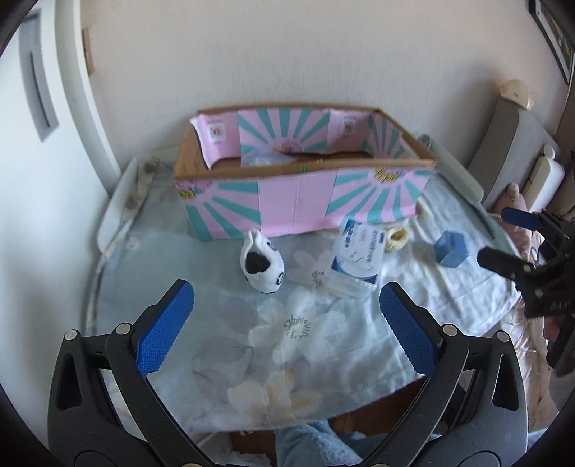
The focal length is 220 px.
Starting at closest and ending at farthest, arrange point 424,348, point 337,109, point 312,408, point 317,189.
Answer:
point 424,348
point 312,408
point 317,189
point 337,109

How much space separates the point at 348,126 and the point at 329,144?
0.051 m

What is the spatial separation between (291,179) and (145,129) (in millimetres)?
282

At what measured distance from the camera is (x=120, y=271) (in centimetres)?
24.1

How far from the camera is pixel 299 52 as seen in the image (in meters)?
0.262

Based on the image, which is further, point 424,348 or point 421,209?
point 421,209

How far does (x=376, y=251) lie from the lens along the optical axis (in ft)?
0.819

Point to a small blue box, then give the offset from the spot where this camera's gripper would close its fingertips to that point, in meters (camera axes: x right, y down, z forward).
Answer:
(450,253), offset (0.236, -0.008, 0.120)

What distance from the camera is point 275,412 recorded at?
168 millimetres

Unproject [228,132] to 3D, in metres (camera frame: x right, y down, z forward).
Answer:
(-0.095, -0.170, 0.330)

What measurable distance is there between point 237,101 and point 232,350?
1.168 feet

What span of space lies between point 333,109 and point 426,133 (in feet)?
0.899

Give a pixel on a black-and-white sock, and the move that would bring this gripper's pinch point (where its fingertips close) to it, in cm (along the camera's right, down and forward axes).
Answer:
[262, 262], offset (-2.4, -0.7, 9.1)

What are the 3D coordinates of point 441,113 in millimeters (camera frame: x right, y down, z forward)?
(375, -292, 373)

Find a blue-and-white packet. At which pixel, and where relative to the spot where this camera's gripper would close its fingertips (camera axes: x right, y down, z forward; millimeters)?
(355,259), offset (80, -7, 113)

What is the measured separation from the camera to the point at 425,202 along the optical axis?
0.346 m

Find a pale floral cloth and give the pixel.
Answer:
(306, 323)

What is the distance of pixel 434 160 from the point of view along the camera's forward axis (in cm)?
24.8

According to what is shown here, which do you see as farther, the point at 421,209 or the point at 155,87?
the point at 421,209

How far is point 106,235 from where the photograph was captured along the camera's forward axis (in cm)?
24.9

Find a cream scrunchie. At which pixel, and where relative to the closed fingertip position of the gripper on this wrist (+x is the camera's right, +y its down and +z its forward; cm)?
[395, 238], offset (15.9, -2.9, 16.2)

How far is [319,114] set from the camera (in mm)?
334
